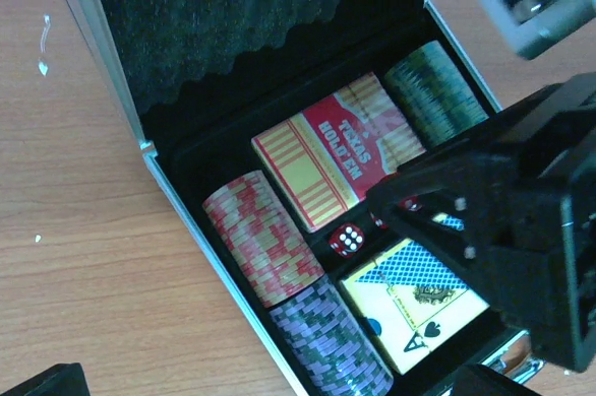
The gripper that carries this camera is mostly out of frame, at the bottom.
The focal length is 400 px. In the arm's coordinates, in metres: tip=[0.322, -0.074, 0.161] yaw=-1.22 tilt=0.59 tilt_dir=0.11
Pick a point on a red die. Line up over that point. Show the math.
Red die: at (346, 241)
Spot straight below the gripper: (231, 336)
Error right in the picture ≈ 0.066 m
Error up in the picture ≈ 0.057 m
Picture right, in the arm's axes = (cos(yaw), sin(yaw)) = (cos(-1.22), sin(-1.22)) = (0.344, -0.939)
Picture up, in the arm's axes = (-sin(yaw), cos(yaw)) = (0.939, 0.344)
Move = error right * picture right + error up * picture up = 0.066 * (0.344, -0.939) + 0.057 * (0.939, 0.344) = (0.076, -0.042) m
New position = tip + move = (0.322, -0.074) + (0.076, -0.042) = (0.398, -0.116) m
Distance to move = sqrt(0.076^2 + (-0.042)^2) = 0.087 m
Lined up already (within 0.02 m)? 0.087 >= 0.02, so no
